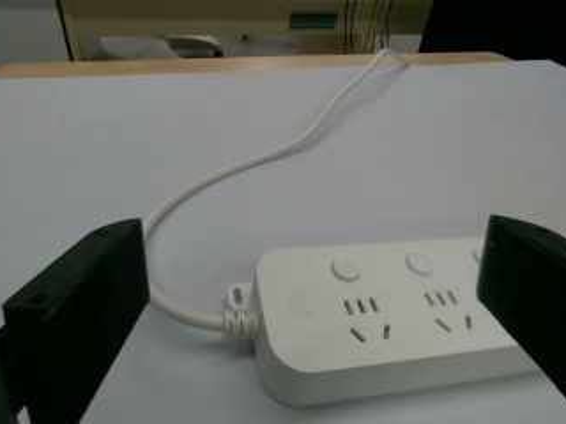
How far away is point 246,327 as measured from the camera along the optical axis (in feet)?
0.574

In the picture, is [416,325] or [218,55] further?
[218,55]

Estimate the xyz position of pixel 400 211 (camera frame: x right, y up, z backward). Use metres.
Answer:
(0.086, 0.001, -0.286)

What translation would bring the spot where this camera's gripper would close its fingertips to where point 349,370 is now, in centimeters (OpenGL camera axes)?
(2.1, -5.7, -4.2)

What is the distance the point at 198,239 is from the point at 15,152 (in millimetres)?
163

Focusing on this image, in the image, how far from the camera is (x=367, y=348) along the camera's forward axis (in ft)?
0.534

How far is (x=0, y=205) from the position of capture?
235 millimetres

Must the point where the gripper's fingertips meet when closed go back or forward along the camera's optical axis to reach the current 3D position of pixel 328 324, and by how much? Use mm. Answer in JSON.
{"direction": "forward", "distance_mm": 55}

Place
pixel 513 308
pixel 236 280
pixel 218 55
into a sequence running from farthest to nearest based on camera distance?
pixel 218 55 → pixel 236 280 → pixel 513 308

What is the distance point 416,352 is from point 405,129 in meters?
0.271

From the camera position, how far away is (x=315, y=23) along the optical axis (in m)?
1.483

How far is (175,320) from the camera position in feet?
0.584

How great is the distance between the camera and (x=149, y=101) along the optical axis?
361 millimetres

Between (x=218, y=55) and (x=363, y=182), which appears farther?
(x=218, y=55)

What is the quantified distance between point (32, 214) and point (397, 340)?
0.730 ft

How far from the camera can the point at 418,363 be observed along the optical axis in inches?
6.47

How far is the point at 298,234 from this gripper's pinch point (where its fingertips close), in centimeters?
13.9

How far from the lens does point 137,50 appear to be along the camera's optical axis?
1668 millimetres

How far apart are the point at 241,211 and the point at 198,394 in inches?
4.94

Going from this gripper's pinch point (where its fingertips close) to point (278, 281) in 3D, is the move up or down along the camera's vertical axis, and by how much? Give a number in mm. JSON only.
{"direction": "down", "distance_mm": 26}

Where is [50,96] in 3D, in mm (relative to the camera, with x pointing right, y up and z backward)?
(-214, 106, -344)

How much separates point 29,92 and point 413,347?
0.379 m

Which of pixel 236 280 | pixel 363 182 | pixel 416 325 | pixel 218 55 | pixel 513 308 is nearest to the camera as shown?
pixel 513 308

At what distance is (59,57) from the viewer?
1211mm

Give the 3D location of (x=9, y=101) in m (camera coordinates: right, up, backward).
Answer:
(-0.242, 0.098, -0.329)

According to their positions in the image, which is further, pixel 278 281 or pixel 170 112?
pixel 170 112

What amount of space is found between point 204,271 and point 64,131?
0.612 ft
